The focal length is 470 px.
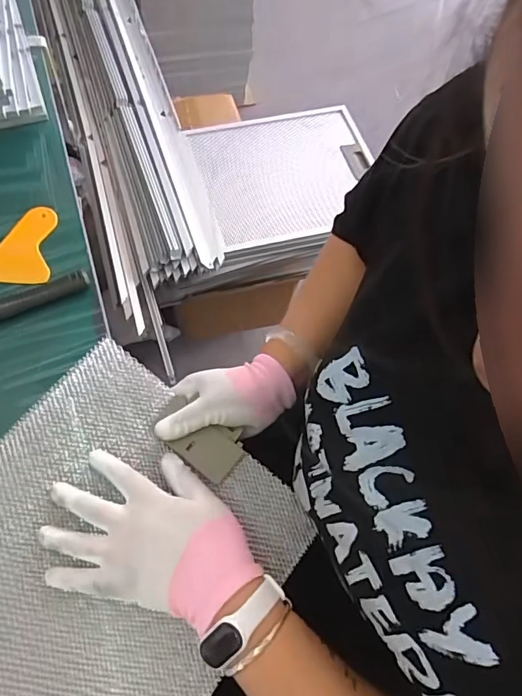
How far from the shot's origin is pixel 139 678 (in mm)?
364

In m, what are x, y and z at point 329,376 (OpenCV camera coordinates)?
(0.048, 0.020, 0.336)

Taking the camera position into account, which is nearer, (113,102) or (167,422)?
(167,422)

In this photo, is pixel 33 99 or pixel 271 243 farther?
pixel 271 243

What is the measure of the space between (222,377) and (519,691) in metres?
0.302

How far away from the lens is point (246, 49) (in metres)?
1.521

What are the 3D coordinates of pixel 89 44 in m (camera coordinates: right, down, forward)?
(-0.326, -0.578, 0.870)

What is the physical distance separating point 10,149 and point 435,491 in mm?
631

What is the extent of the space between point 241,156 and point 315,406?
0.714 meters

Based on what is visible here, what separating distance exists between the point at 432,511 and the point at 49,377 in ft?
3.276

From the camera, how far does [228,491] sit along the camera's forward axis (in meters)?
0.428

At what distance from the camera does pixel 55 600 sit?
0.376 m

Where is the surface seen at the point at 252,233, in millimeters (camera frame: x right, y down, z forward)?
(-21, -258, 1049)

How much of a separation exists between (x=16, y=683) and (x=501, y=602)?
1.152 ft

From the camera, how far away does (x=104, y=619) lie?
37.8cm

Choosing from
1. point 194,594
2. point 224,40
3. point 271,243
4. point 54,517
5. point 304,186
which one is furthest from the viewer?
point 224,40

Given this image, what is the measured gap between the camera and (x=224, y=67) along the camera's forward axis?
154.7 cm

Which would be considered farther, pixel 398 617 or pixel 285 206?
pixel 285 206

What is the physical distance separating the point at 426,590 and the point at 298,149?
868 millimetres

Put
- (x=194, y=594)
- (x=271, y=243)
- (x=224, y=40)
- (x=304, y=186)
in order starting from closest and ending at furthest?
(x=194, y=594), (x=271, y=243), (x=304, y=186), (x=224, y=40)

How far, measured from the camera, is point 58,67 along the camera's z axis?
0.899 m

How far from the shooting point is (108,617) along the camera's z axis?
37.9 cm

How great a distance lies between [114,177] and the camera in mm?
781
